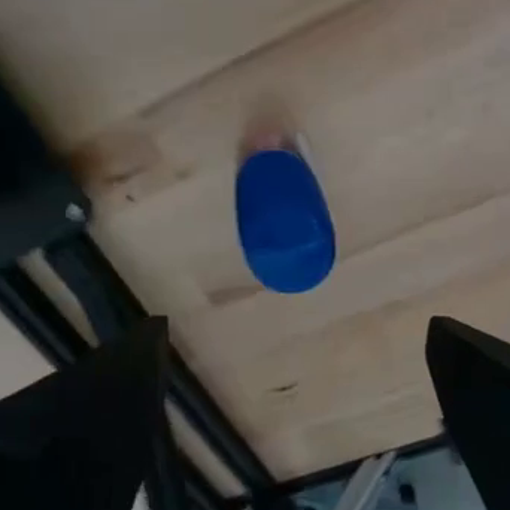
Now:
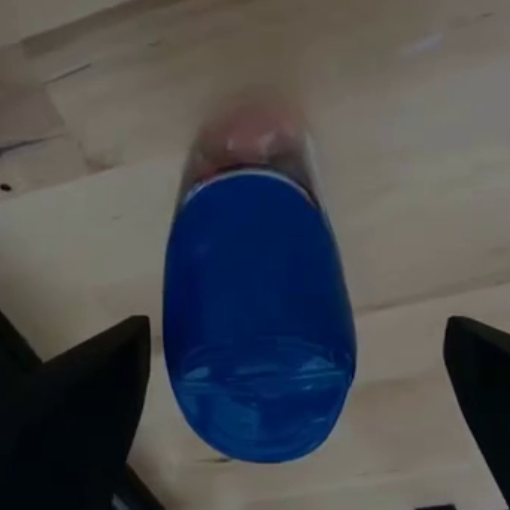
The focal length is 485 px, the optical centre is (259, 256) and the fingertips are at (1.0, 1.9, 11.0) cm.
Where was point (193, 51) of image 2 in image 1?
[230, 100]
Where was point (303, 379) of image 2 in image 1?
[303, 243]
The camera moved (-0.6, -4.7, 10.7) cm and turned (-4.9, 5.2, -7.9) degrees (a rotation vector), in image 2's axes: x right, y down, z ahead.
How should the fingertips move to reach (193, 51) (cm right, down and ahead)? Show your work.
Same point in image 1: (230, 100)
Lens distortion: small
With the camera's turn undone = (230, 100) rotated by (4.9, -5.2, 7.9) degrees = (210, 46)
Parallax in x = 210 − 193 = 17 px
Pixels from centre = 210 − 259 = -49 px
Depth = (focal length × move right − pixels from centre × move ahead) ÷ parallax = (485 × (-0.6) − (-49) × 10.7) ÷ 17 = (-291 − (-524.3)) ÷ 17 = 233.3 ÷ 17 = 13.7 cm
Right of the camera = (x − centre x) × depth ÷ focal length = (193 − 259) × 13.7 ÷ 485 = -1.9 cm
Down from the camera = (y − centre y) × depth ÷ focal length = (51 − 256) × 13.7 ÷ 485 = -5.8 cm
From the fingertips = (right, down, depth) − fingertips = (-1.9, -5.8, 13.7) − (1.0, 1.9, 11.0) = (-2.9, -7.7, 2.7) cm
Is that point where the fingertips would close? no
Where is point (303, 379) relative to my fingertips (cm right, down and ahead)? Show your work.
Same point in image 1: (303, 243)
Lens distortion: small
With the camera's turn undone = (303, 243) rotated by (4.9, -5.2, 7.9) degrees = (263, 205)
Parallax in y = 205 − 379 = -174 px
Pixels from centre = 205 − 256 = -51 px
Depth = (focal length × move down − pixels from centre × move ahead) ÷ parallax = (485 × (-4.7) − (-51) × 10.7) ÷ (-174) = (-2279.5 − (-545.7)) ÷ (-174) = -1733.8 ÷ (-174) = 10.0 cm
Right of the camera = (x − centre x) × depth ÷ focal length = (303 − 259) × 10.0 ÷ 485 = 0.9 cm
Down from the camera = (y − centre y) × depth ÷ focal length = (379 − 256) × 10.0 ÷ 485 = 2.5 cm
From the fingertips = (right, down, depth) − fingertips = (0.9, 2.5, 10.0) − (1.0, 1.9, 11.0) = (-0.1, 0.6, -1.0) cm
Is that point where the fingertips would close? yes
